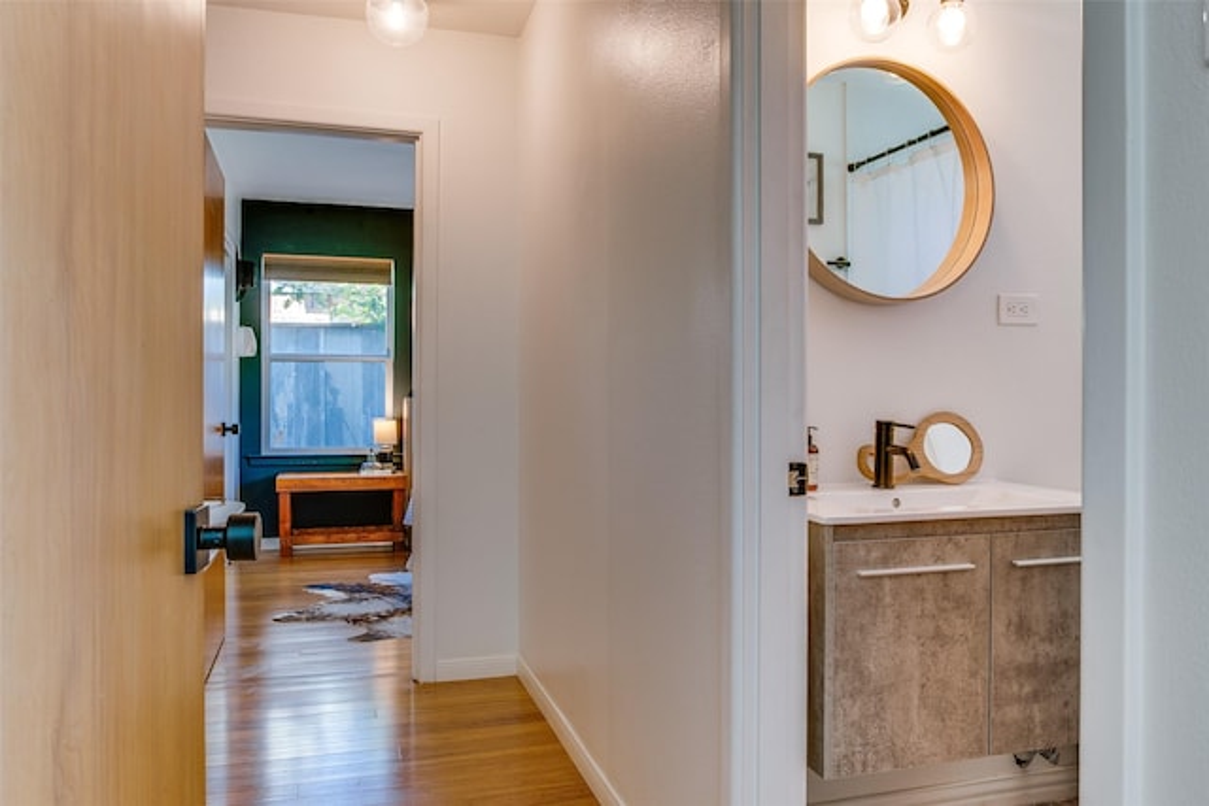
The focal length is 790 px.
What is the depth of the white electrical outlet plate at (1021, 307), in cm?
253.1
